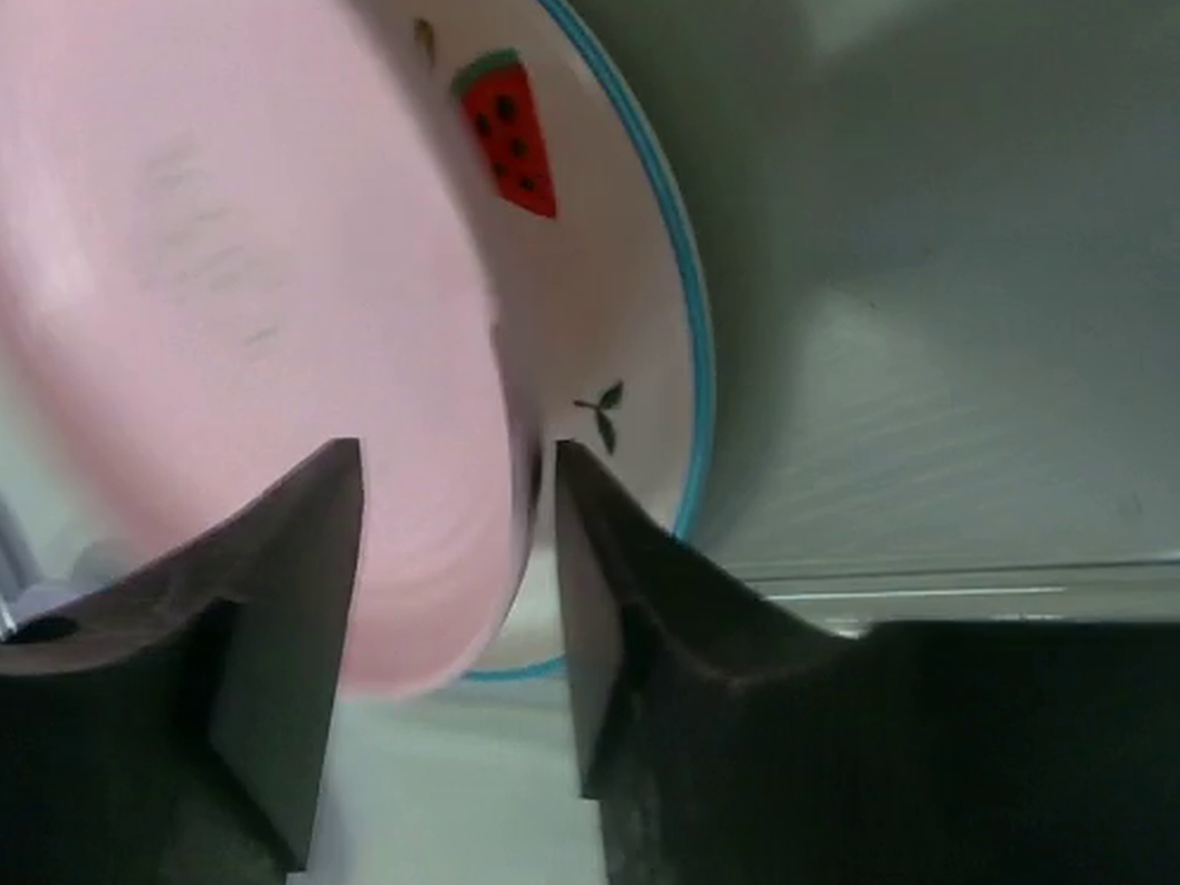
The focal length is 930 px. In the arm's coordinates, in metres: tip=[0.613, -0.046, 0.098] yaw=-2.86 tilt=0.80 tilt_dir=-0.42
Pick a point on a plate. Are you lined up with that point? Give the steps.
Plate: pixel (594, 240)
Spot straight below the gripper: (633, 354)
Gap right in the picture ≈ -0.009 m
Gap up in the picture ≈ 0.022 m
Picture right, in the arm's axes = (cos(yaw), sin(yaw)) = (cos(-2.86), sin(-2.86)) = (-0.961, -0.278)
Picture up, in the arm's axes = (-sin(yaw), cos(yaw)) = (0.278, -0.961)
Move = gap right × picture right + gap up × picture up = -0.009 × (-0.961, -0.278) + 0.022 × (0.278, -0.961) = (0.015, -0.019) m
New position = tip + move = (0.613, -0.046) + (0.015, -0.019) = (0.628, -0.065) m
Distance to move = √(0.015² + (-0.019)²) = 0.024 m
Lined up (within 0.02 m)? 0.024 ≥ 0.02, so no
